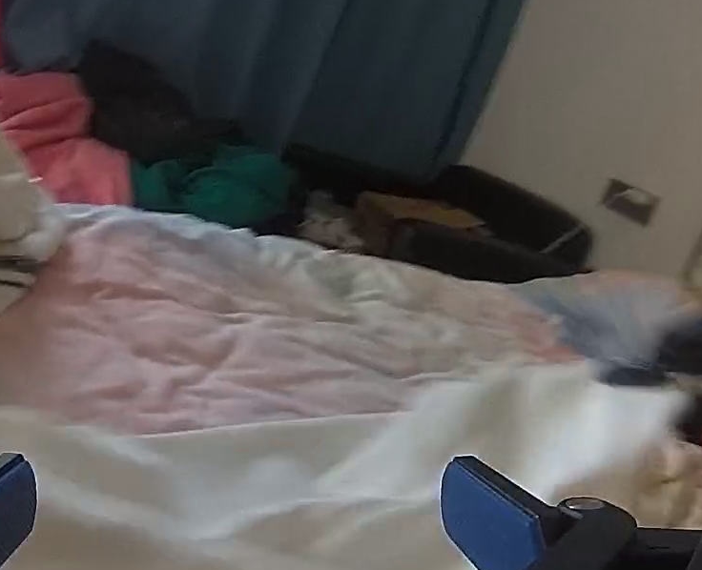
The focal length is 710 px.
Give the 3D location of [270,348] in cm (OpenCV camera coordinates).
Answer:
(-6.6, 5.2, 58.8)

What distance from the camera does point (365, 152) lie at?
2157mm

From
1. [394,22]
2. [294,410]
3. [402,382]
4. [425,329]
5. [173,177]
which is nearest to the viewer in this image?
[294,410]

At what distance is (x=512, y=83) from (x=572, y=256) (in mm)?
658

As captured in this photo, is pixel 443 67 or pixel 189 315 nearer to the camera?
pixel 189 315

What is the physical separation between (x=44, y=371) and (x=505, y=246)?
1290 millimetres

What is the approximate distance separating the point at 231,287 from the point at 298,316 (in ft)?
0.230

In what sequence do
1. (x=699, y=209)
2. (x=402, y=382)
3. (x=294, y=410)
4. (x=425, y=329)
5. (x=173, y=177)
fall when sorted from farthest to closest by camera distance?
(x=699, y=209) > (x=173, y=177) > (x=425, y=329) > (x=402, y=382) > (x=294, y=410)

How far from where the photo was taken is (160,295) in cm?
59.7

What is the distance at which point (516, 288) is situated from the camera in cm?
119.0

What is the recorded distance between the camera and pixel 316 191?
1.937 m

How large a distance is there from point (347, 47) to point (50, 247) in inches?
61.64

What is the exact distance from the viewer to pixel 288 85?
6.124 ft

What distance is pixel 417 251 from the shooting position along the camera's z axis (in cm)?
145.9

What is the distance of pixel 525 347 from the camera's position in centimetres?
90.8

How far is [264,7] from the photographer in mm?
1754

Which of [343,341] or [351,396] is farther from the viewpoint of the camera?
[343,341]

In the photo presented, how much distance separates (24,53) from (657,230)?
162.4 centimetres

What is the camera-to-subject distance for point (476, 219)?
189.5cm

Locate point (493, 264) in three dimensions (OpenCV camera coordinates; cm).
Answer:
(31.3, -4.5, 155.0)

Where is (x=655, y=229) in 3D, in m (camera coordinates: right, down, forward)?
(0.819, -0.149, 1.792)

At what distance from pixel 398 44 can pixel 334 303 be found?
4.861ft

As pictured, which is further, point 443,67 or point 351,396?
point 443,67
